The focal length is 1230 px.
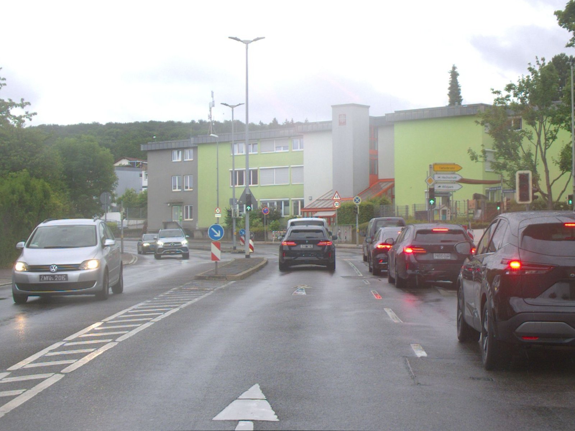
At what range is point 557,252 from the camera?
37.6 ft

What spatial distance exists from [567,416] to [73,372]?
4558 mm

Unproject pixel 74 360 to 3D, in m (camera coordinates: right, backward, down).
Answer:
(-2.16, -12.45, 1.46)

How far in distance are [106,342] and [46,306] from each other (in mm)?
8941

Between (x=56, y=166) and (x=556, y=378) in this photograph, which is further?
(x=56, y=166)

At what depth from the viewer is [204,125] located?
106 ft

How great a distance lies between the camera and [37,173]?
4711 centimetres

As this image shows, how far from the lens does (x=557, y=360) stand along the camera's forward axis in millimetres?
11358

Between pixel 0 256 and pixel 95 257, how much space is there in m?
18.9

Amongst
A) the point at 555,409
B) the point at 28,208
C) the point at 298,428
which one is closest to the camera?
the point at 298,428

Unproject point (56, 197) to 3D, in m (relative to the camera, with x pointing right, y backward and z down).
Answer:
(-9.33, -49.58, -0.73)

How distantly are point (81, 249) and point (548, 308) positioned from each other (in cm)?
1348

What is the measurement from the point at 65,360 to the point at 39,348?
1.50 metres

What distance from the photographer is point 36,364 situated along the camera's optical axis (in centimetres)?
1215

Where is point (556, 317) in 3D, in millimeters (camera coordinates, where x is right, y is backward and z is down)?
(2476, -11373, 934)

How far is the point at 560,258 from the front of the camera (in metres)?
11.4

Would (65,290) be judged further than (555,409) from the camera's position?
Yes

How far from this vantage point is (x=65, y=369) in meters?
11.6

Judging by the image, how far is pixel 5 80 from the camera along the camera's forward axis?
244ft

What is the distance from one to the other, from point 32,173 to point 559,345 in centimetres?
3873

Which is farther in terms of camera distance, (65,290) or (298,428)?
(65,290)

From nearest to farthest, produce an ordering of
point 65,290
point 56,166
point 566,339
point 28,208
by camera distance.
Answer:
point 566,339, point 65,290, point 28,208, point 56,166

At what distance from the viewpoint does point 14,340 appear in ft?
49.3
